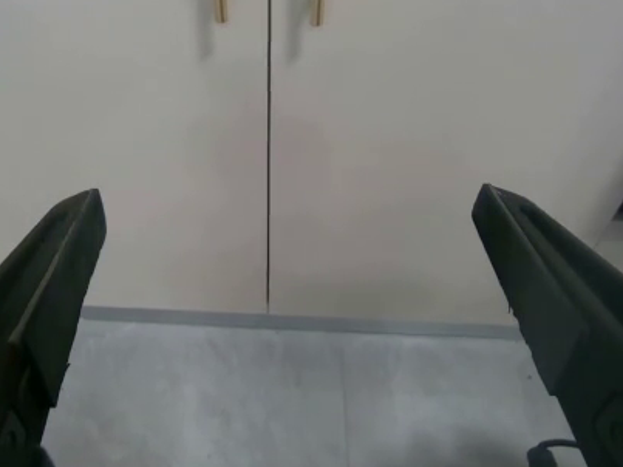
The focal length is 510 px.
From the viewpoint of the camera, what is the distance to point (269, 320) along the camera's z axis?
0.80 meters

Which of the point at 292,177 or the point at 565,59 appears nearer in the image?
the point at 565,59

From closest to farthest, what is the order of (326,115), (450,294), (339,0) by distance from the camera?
(339,0), (326,115), (450,294)

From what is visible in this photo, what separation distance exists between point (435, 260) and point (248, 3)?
0.39m

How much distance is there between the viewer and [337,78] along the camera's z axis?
0.47 metres

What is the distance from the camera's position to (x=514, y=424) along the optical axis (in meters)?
0.76

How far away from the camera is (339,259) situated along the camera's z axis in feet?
2.12

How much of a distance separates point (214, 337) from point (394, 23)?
549mm

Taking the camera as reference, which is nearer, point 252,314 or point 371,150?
point 371,150

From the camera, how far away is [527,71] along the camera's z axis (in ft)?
1.57

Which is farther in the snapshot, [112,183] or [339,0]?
[112,183]

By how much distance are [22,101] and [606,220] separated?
2.176ft

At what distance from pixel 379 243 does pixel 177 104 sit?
0.30 meters

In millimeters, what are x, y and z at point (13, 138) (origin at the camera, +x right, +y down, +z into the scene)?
(-322, -103, 499)

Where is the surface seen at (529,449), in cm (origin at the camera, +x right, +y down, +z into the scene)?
(30.6, 30.6, 74.0)

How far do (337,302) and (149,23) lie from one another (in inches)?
17.31

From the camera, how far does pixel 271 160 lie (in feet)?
1.76

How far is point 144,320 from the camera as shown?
0.80 metres

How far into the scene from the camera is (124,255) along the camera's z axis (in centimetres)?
62.8

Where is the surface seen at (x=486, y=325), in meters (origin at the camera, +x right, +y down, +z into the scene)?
(0.249, 0.133, 0.750)

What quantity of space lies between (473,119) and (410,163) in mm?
76

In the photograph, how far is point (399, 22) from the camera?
439mm

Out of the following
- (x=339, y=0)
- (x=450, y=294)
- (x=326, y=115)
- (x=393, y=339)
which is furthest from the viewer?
(x=393, y=339)
